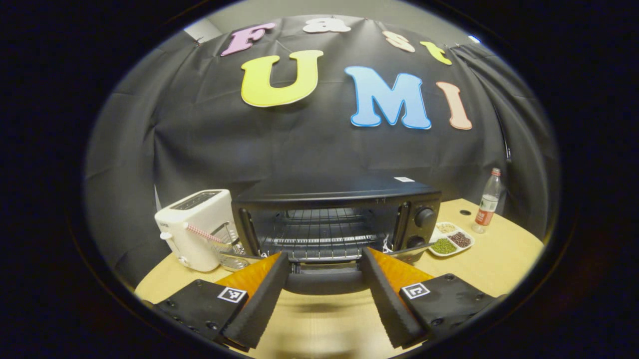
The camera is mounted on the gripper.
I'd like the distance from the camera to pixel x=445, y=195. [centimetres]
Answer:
About 57.2cm.
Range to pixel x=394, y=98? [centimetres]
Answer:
About 50.6cm.
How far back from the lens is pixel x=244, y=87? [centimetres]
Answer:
About 47.1cm.
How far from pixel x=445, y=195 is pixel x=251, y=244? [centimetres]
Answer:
About 78.2cm.
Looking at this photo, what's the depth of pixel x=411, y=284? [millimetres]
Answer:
About 68mm.
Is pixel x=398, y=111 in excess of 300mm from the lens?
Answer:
Yep.
